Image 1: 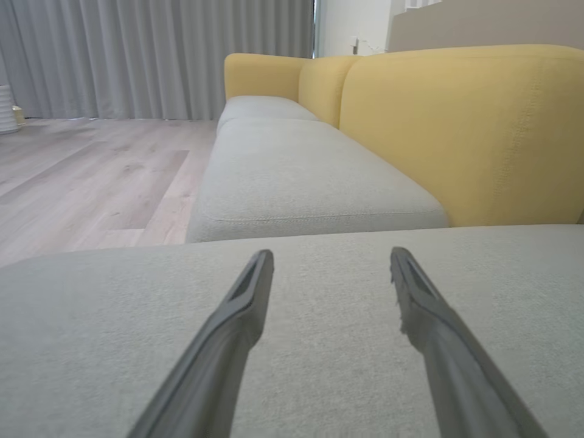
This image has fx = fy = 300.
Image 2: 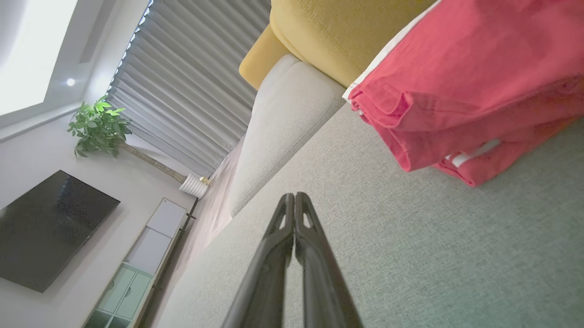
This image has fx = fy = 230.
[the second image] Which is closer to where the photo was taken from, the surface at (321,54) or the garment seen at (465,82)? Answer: The garment seen at (465,82) is closer.
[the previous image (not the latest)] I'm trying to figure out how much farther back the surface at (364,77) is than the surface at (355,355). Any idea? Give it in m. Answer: It's 1.00 m deeper.
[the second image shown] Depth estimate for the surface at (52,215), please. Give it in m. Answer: Approximately 2.20 m.
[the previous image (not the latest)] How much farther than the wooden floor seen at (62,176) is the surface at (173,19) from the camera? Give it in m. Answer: Depth difference is 1.41 m.
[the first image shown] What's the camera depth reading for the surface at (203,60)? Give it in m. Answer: Estimated at 3.35 m.
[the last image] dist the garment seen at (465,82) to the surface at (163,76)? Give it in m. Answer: Approximately 4.24 m.
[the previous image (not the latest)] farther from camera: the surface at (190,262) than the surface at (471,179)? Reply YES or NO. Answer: NO
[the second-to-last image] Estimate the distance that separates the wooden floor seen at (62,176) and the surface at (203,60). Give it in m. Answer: approx 2.19 m
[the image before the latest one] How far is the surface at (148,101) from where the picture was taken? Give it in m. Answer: Maybe 3.44 m.
